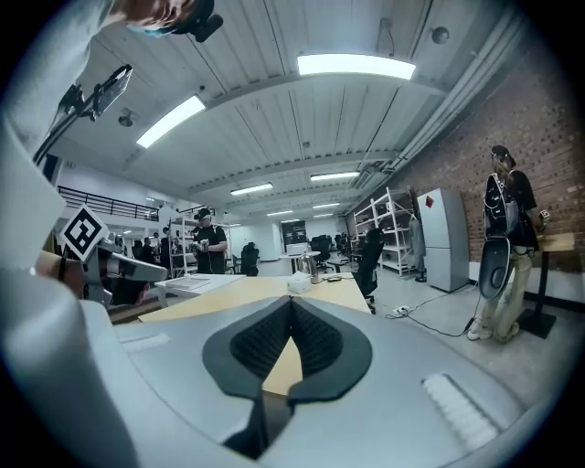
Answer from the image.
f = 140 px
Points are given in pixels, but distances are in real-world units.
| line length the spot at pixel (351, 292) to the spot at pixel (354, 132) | 8.8 ft. |
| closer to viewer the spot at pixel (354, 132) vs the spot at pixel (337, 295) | The spot at pixel (337, 295). |
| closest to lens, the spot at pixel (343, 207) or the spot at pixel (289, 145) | The spot at pixel (289, 145). |
